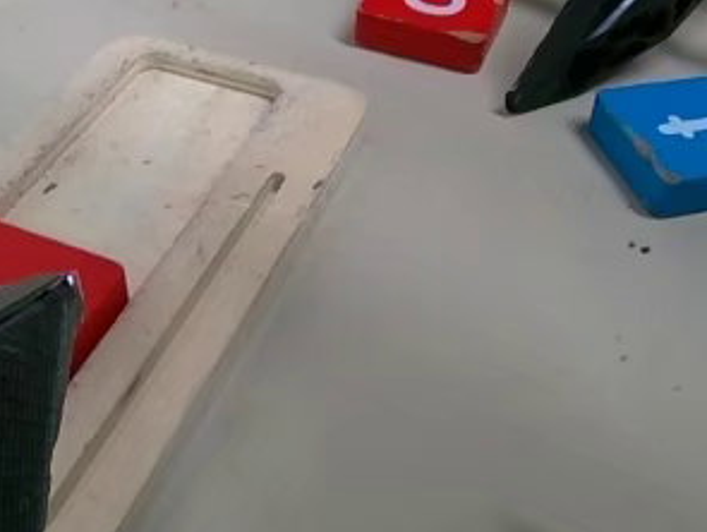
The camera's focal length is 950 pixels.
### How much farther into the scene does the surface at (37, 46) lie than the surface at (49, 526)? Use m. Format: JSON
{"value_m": 0.083}

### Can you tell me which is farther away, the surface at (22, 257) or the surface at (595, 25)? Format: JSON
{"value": "surface at (595, 25)"}

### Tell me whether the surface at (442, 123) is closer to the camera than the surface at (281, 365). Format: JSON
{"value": false}

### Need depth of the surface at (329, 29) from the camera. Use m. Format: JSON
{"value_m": 0.221}

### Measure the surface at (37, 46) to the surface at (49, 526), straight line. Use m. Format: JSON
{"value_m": 0.121}

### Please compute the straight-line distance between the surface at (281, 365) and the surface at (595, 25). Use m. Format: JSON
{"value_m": 0.106}

